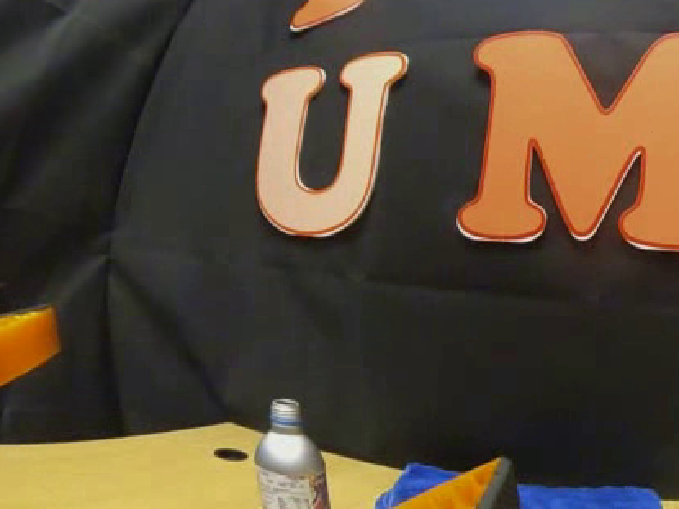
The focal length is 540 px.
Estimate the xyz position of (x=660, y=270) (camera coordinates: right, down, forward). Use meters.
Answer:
(0.366, 0.024, 0.514)

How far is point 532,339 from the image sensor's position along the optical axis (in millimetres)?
613

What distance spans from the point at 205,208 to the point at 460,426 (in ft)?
2.126

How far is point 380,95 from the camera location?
774mm

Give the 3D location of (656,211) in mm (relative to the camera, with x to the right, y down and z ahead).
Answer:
(362, -57, 515)

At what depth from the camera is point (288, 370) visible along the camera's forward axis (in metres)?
0.861

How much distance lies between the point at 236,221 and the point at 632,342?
2.292 feet

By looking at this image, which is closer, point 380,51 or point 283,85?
point 380,51

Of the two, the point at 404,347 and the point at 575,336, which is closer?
the point at 575,336

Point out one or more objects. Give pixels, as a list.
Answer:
- bottle (292, 485)

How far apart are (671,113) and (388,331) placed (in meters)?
0.507

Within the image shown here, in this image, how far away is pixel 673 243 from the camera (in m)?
0.502

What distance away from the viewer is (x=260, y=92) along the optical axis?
962 millimetres

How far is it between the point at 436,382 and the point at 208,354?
49.7cm

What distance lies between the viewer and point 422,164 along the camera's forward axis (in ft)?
2.343

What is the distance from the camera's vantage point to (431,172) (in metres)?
0.705

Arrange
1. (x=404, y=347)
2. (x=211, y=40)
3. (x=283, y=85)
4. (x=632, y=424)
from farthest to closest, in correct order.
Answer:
(x=211, y=40) → (x=283, y=85) → (x=404, y=347) → (x=632, y=424)

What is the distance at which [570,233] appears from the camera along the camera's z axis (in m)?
0.583
